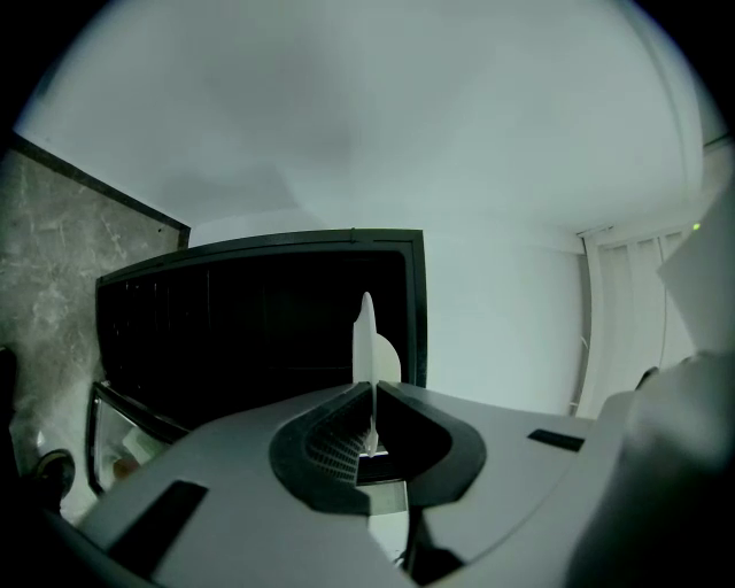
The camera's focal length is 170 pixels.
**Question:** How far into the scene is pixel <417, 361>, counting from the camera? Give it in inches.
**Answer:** Depth: 9.9 in.

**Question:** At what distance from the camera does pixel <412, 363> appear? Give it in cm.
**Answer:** 25.1 cm, roughly.

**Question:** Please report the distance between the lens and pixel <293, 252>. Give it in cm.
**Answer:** About 24.4 cm.

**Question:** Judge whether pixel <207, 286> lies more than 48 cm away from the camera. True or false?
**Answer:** False

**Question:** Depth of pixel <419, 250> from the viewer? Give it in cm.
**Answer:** Around 25.9 cm.

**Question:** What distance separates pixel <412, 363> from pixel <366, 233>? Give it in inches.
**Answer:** Straight line: 8.2 in.

